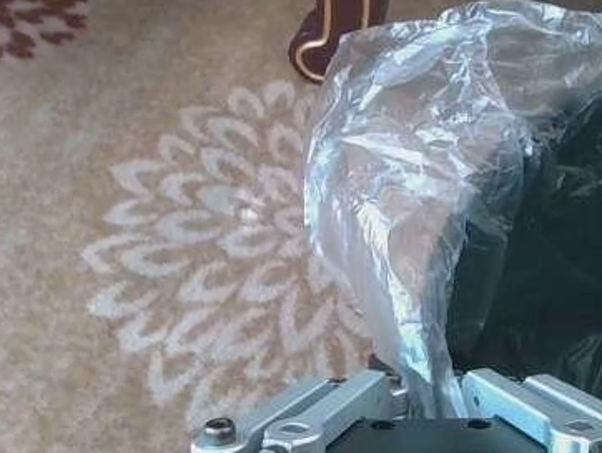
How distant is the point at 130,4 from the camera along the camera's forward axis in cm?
84.7

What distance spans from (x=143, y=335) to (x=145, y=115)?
10.37 inches

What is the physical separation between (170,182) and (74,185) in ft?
0.30

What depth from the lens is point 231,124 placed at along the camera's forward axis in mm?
734

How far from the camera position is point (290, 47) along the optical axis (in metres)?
0.77

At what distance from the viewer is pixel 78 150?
0.71m

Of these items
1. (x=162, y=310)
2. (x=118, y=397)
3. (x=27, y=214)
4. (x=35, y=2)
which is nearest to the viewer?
(x=118, y=397)

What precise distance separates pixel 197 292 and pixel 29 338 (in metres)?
0.14

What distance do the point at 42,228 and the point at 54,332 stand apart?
11.2cm

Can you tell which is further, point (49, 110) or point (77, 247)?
point (49, 110)

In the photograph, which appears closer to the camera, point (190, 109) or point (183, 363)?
point (183, 363)

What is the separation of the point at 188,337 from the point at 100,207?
16.9 cm

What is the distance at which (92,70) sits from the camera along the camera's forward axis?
775 mm

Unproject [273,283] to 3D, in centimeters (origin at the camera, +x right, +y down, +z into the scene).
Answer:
(-2.4, 5.3, 62.0)

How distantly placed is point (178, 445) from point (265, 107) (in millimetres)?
379

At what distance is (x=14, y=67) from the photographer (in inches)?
30.47

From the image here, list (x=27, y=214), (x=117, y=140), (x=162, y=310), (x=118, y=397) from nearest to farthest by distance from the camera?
(x=118, y=397) < (x=162, y=310) < (x=27, y=214) < (x=117, y=140)

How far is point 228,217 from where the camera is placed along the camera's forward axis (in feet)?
2.17

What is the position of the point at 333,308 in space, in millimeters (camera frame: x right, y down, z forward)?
(31, 76, 606)

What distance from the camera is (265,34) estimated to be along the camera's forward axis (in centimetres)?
82.3

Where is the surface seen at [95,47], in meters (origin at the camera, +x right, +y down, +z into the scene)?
(-0.238, -0.209, 0.797)

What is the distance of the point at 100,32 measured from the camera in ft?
2.67

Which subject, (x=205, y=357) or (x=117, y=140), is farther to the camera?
(x=117, y=140)
